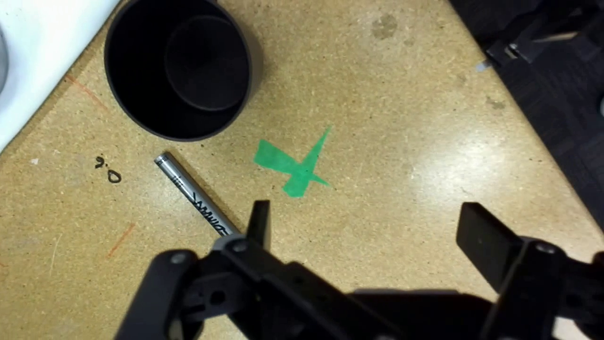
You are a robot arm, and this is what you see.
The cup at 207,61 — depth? about 28.8 cm
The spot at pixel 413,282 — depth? about 36.1 cm
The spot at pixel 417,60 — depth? about 28.8 cm
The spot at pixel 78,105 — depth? about 30.2 cm
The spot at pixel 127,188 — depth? about 32.8 cm
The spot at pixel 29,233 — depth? about 34.5 cm
